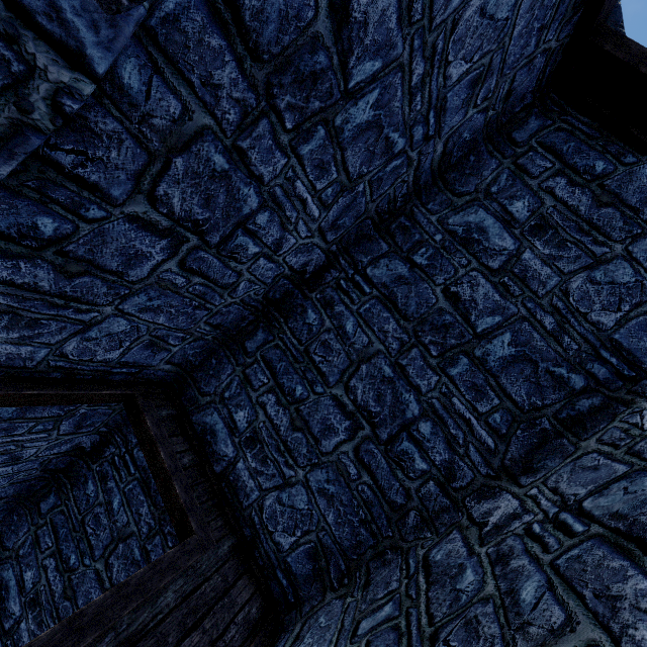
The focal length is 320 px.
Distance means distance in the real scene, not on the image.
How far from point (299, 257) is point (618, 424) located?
3.22 m

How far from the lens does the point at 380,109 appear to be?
254 centimetres

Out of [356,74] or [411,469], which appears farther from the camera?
[411,469]

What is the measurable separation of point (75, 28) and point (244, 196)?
1318 mm

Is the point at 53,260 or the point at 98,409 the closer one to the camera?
the point at 53,260

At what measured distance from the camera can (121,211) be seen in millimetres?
2010

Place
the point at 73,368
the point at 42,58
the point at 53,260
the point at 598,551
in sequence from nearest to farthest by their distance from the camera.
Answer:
1. the point at 42,58
2. the point at 598,551
3. the point at 53,260
4. the point at 73,368

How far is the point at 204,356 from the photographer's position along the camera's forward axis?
4.14 m

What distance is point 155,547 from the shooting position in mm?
3902

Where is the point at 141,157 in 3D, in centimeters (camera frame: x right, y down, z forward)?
(-102, -93, 182)

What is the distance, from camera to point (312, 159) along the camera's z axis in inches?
101

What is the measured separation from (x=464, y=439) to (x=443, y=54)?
10.9ft

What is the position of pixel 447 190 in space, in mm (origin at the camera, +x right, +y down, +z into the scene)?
(1461, -1568, 3816)

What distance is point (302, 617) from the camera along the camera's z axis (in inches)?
123

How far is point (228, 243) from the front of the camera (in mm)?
2781

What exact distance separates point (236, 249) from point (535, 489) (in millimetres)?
3145

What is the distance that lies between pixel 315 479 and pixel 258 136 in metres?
3.28

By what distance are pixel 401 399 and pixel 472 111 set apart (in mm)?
3034

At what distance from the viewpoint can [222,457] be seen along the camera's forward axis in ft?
12.8

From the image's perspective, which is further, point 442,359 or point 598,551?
point 442,359

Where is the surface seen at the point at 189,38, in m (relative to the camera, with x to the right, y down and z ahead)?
(-0.63, -1.34, 1.52)

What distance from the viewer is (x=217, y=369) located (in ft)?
13.7

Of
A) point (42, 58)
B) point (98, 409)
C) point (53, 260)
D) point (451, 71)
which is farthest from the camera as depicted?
point (98, 409)
